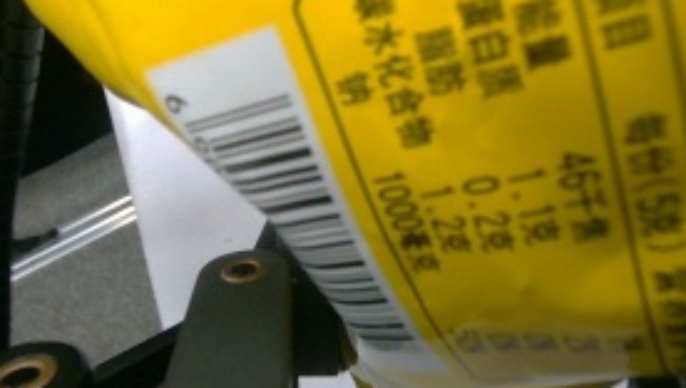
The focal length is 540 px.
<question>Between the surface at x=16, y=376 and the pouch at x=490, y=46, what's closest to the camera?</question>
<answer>the pouch at x=490, y=46</answer>
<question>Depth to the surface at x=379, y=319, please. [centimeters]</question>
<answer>6.5 cm</answer>
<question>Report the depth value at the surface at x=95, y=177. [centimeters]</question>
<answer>139.9 cm</answer>
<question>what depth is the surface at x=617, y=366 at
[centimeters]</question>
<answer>6.0 cm</answer>
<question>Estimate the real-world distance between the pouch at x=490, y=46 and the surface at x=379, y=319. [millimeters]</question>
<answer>35 mm</answer>
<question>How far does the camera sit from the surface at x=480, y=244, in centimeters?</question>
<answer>5.4 cm</answer>
